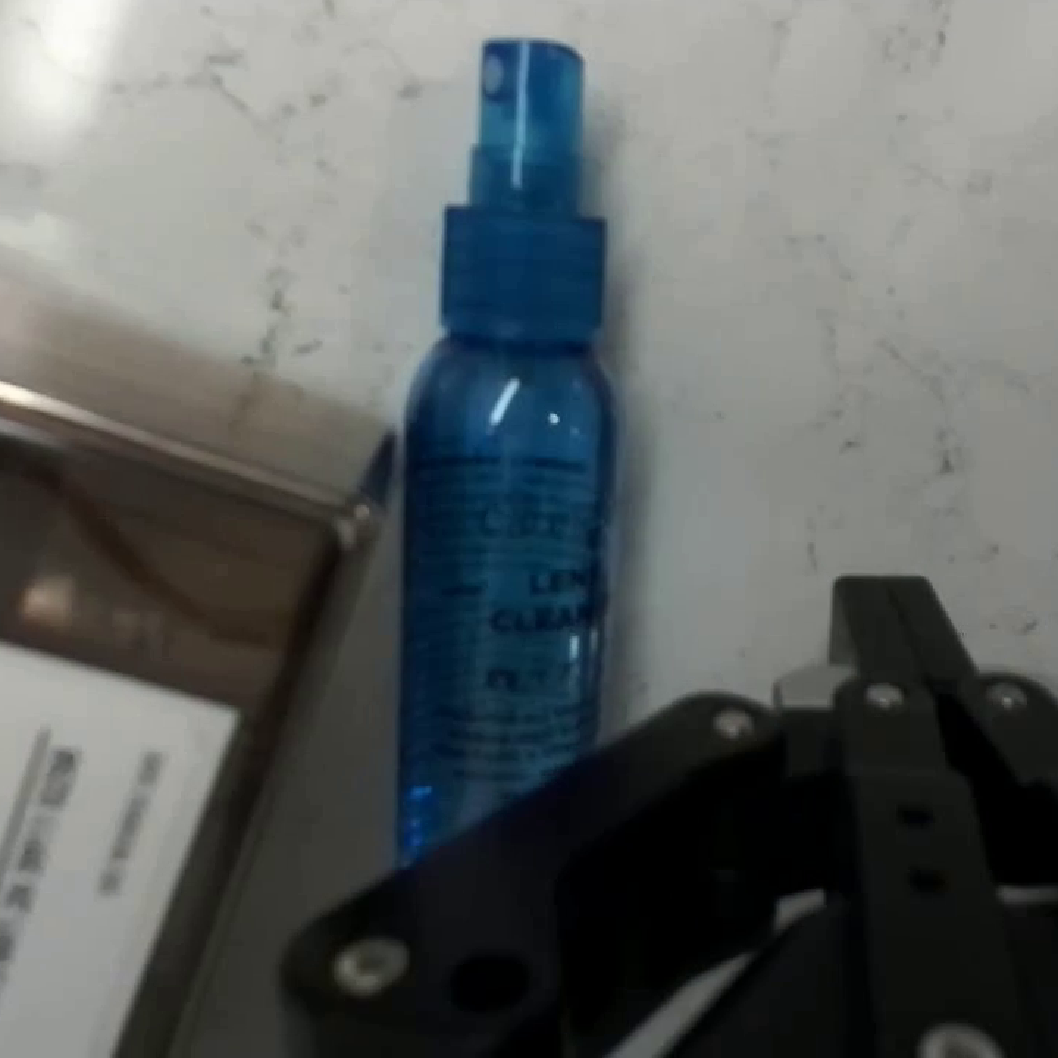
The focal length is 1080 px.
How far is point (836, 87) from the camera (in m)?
0.169
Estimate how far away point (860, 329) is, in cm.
18.0
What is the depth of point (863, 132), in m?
0.172
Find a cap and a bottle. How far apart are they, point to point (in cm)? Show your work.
Cap: at (520, 274), depth ~ 14.7 cm
Bottle: at (507, 406), depth ~ 15.1 cm
Difference in the image plane ~ 1.8 cm
Depth difference = 15.1 - 14.7 = 0.4 cm
Straight-line distance = sqrt(difference in the image plane**2 + depth difference**2) = sqrt(1.8**2 + 0.4**2) = 1.8 cm
